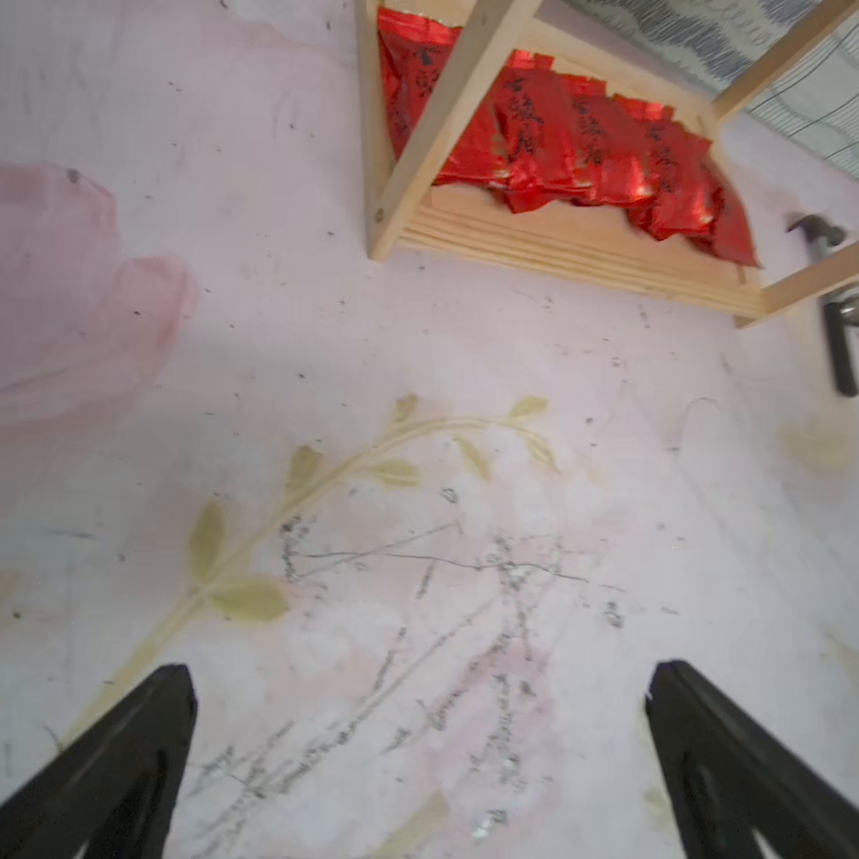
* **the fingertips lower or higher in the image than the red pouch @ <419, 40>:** lower
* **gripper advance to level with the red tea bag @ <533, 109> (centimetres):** 23.3
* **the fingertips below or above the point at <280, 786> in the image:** above
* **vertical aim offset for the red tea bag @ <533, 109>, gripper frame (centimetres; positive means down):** -11.0
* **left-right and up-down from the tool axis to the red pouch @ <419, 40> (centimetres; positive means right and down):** [-0.1, -13.7]
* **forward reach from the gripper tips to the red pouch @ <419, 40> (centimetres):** 23.3
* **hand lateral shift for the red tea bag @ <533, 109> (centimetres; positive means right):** +5.9
